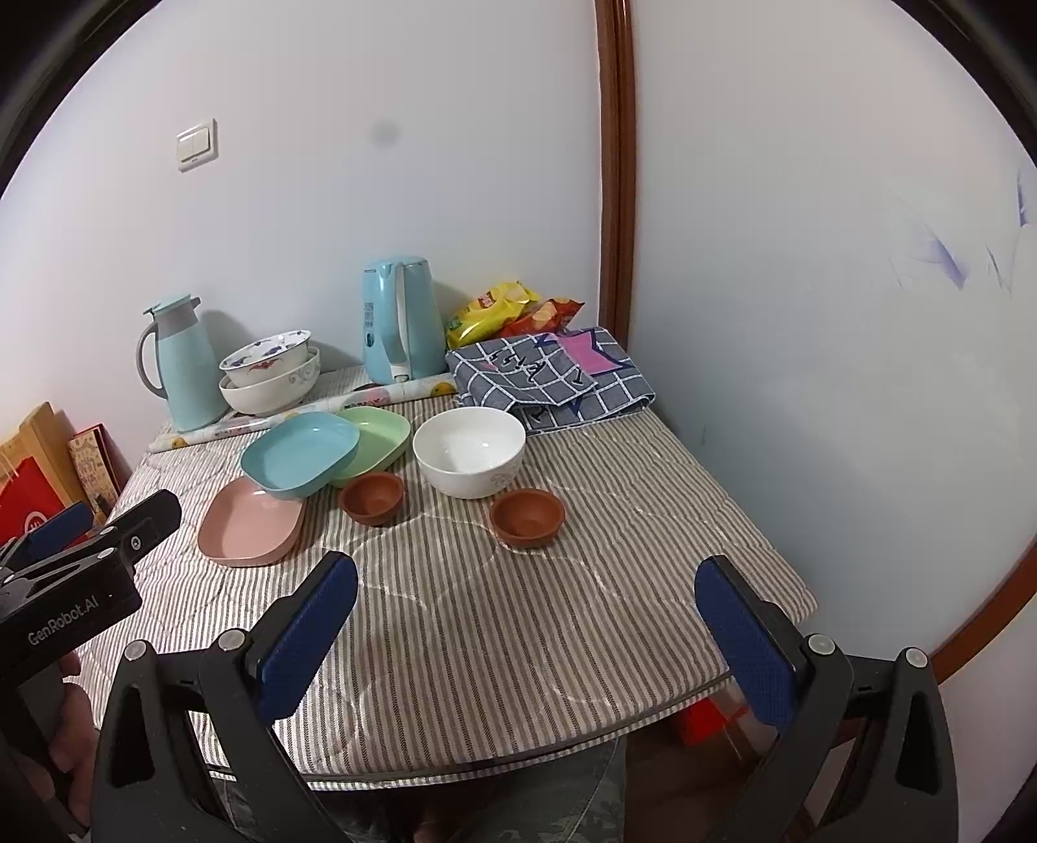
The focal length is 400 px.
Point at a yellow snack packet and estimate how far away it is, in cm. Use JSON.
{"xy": [502, 303], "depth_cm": 66.7}
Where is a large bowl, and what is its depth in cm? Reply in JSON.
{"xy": [275, 355], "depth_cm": 52.0}
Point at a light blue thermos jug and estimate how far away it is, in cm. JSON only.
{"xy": [188, 373], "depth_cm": 50.2}
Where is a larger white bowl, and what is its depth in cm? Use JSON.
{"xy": [470, 452], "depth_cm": 46.8}
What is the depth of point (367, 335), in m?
0.600
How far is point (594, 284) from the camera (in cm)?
80.2
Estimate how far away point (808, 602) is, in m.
0.305
